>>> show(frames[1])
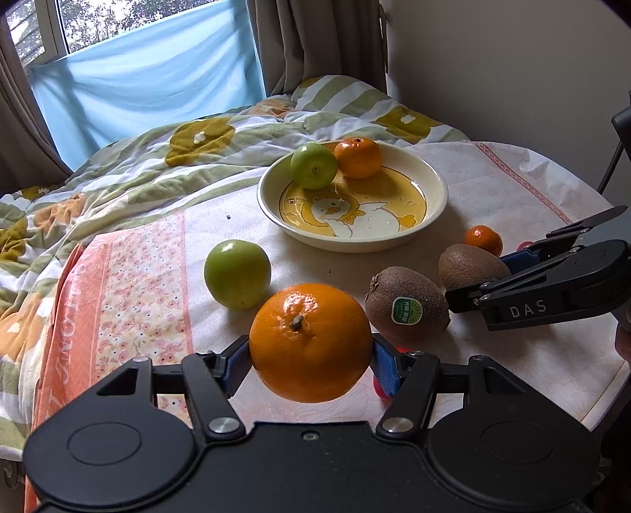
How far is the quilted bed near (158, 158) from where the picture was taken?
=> around 85.4 centimeters
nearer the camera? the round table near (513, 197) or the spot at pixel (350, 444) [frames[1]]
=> the spot at pixel (350, 444)
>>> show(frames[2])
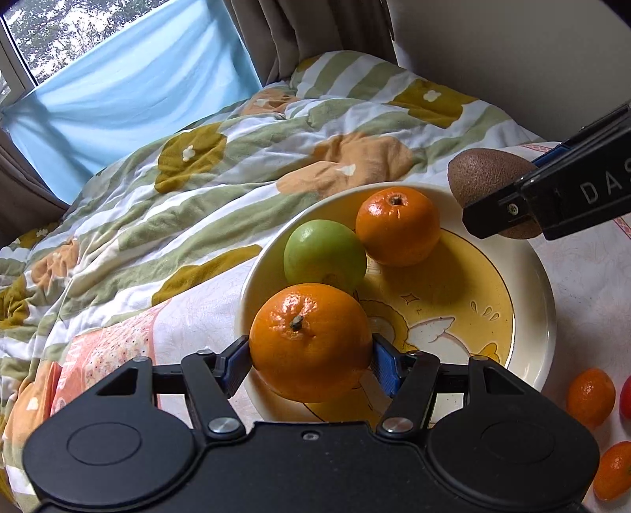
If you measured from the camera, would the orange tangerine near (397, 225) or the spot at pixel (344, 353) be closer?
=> the spot at pixel (344, 353)
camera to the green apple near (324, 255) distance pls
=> around 17.5 centimeters
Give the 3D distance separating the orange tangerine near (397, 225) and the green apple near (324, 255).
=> around 4.9 centimeters
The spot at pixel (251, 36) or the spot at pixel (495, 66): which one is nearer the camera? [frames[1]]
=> the spot at pixel (495, 66)
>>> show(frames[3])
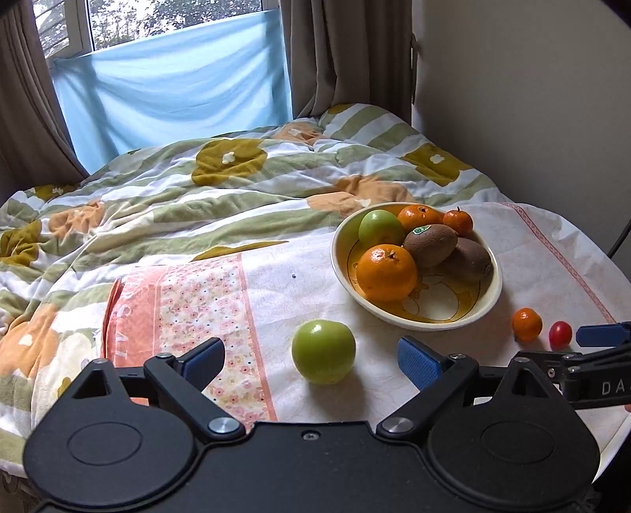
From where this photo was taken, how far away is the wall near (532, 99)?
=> around 63.4 centimeters
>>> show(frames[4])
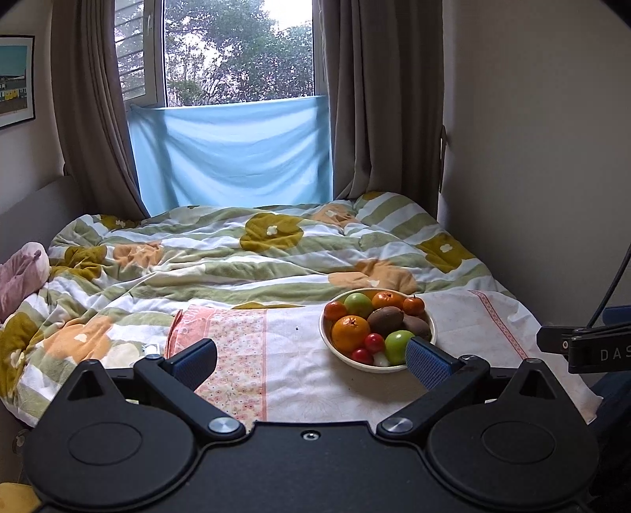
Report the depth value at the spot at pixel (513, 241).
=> around 100.4 centimeters
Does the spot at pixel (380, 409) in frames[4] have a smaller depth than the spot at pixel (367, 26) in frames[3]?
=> yes
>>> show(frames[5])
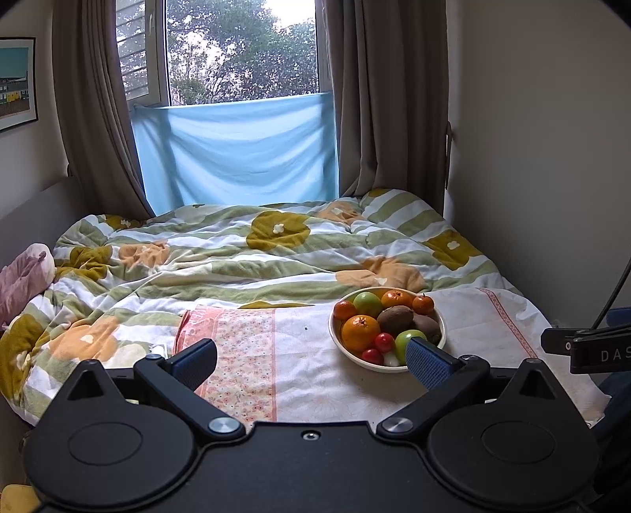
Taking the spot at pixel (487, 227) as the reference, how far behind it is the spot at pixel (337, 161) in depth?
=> around 31.1 centimeters
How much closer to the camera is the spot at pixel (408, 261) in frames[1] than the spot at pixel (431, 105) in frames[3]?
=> 89.4 centimeters
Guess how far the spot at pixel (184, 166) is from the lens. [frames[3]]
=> around 90.5 centimeters
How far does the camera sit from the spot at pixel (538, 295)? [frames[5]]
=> around 89.9 centimeters
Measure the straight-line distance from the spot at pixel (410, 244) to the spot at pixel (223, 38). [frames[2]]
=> around 132.2 centimeters
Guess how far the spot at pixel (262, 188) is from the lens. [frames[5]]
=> around 163.8 centimeters
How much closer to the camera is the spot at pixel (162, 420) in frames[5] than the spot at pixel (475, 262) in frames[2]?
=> 13.0 centimeters
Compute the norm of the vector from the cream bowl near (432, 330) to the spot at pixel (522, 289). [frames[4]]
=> around 82.5 centimeters
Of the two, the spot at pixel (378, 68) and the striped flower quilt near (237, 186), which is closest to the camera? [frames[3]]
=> the striped flower quilt near (237, 186)
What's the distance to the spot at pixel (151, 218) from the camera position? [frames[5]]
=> around 151.4 centimeters
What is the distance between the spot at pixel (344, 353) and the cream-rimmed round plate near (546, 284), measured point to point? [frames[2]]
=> around 13.3 centimeters
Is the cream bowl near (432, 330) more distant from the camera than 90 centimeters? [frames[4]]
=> no
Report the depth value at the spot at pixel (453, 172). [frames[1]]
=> around 35.3 centimeters
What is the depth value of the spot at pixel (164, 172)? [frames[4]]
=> around 150.9 centimeters
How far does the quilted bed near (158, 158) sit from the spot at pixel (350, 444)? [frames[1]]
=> around 105.1 centimeters
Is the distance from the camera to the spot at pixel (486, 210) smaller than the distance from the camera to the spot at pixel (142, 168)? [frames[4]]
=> yes
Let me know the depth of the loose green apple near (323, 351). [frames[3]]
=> around 22.5 centimeters
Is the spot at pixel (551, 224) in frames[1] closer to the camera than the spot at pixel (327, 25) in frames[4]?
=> yes
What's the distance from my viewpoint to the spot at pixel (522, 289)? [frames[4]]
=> around 96.6 centimeters
